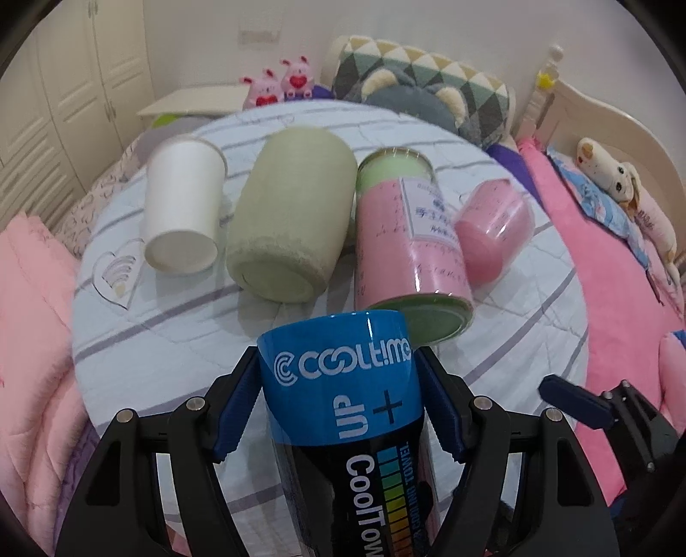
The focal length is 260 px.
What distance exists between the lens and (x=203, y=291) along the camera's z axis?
0.544ft

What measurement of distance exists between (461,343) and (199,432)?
0.16 meters

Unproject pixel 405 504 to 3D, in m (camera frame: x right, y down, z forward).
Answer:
(0.024, 0.080, 0.067)

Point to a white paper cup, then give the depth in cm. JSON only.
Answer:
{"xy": [182, 210], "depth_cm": 13.9}

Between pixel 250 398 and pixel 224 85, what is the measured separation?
1.68 meters

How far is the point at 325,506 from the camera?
6.7cm

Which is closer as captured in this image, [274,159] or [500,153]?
[274,159]

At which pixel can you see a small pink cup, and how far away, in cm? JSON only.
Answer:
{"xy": [493, 227], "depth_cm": 15.7}

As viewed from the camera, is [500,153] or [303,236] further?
[500,153]

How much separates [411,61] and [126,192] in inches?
39.36

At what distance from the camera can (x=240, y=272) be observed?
141mm

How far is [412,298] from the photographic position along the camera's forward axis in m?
0.11

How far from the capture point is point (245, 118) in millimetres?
316

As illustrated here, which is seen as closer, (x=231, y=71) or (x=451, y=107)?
(x=451, y=107)

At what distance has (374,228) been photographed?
0.14m

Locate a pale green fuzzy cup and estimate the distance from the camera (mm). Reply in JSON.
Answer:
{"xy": [287, 219], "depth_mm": 132}

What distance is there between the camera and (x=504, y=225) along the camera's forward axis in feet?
0.52

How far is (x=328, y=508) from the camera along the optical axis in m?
0.07

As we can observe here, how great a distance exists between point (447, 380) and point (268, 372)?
67 mm

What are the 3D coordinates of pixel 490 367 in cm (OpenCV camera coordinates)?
(10.6, 6.0, 15.5)
